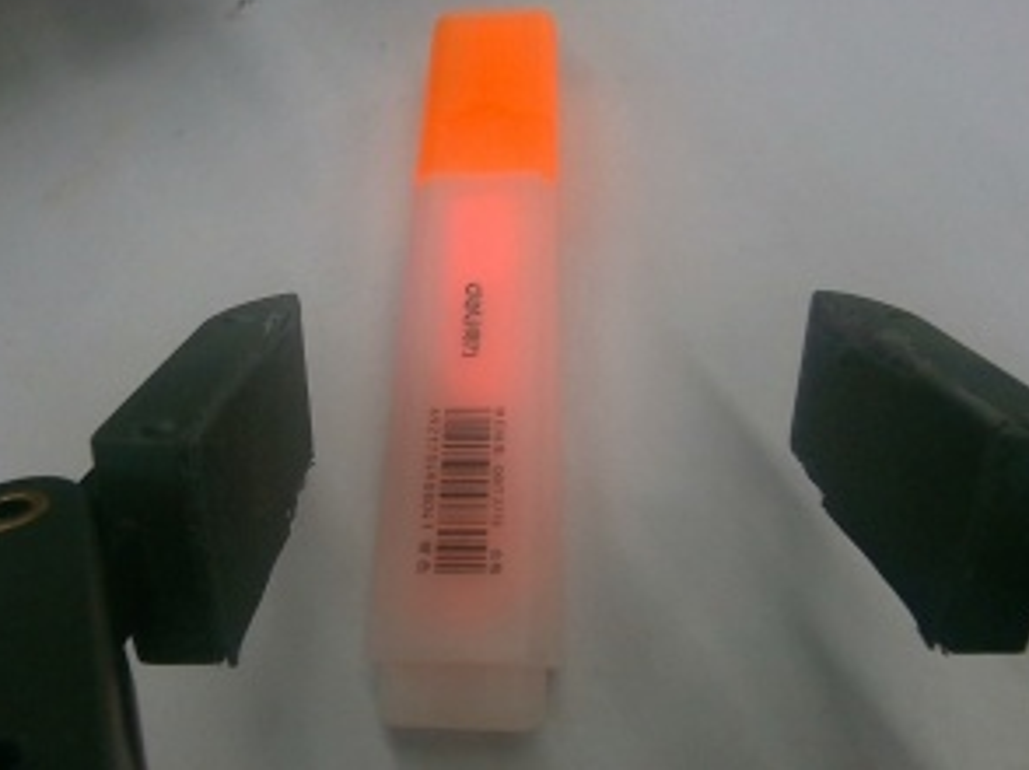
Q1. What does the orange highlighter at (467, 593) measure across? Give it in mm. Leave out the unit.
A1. 23

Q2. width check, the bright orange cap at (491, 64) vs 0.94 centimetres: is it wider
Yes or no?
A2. yes

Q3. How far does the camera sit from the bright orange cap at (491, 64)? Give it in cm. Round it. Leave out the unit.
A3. 14

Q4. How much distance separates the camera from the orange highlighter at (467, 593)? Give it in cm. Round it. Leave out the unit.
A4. 9

